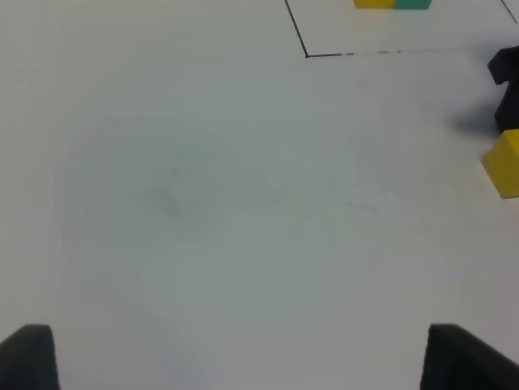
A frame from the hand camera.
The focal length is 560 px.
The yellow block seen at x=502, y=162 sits 38.0 centimetres from the gripper's fingertips.
